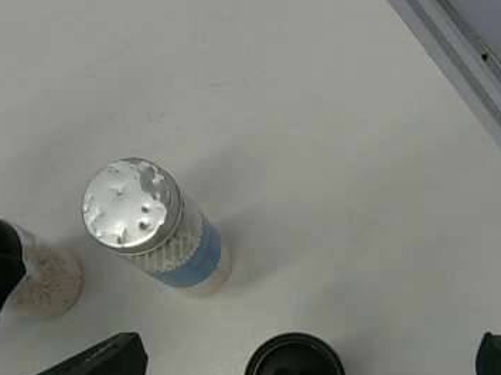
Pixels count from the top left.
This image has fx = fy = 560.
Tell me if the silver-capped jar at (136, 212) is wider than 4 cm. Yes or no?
yes
